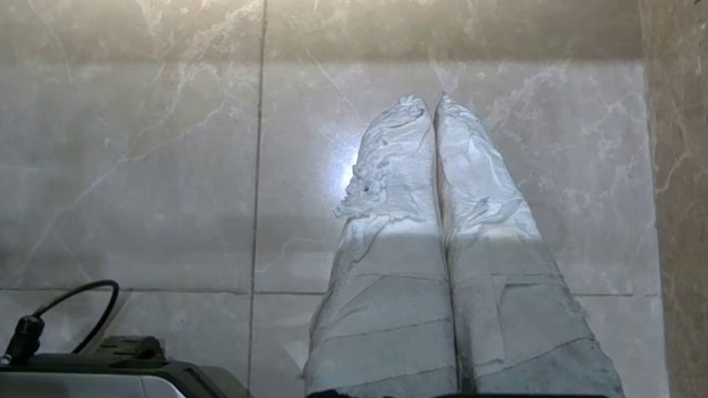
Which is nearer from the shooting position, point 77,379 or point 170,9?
point 77,379

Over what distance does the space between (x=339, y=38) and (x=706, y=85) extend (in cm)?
46.2

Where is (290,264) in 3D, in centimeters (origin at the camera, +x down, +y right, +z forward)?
(8.5, -8.3, 77.3)

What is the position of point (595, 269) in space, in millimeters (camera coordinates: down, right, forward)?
(91, 314, 749)

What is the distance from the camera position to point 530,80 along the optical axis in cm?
77.7

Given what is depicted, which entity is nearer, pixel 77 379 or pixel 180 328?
pixel 77 379

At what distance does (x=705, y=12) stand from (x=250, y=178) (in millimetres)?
586

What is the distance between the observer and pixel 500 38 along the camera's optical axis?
2.575 feet

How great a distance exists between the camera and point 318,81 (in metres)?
0.795

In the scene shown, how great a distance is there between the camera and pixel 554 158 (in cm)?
76.5

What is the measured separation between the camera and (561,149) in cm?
76.6

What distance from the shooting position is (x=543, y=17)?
0.784 meters

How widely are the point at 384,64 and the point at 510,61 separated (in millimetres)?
174

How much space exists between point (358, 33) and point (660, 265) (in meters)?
0.510

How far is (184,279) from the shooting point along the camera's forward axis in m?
0.782

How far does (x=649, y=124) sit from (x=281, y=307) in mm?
548

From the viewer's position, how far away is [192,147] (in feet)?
2.619

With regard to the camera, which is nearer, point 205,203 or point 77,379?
point 77,379

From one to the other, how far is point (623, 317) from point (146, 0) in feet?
2.570

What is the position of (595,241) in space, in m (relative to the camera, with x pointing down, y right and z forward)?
(0.056, 0.316, 0.752)

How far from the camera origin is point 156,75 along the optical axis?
0.811 meters
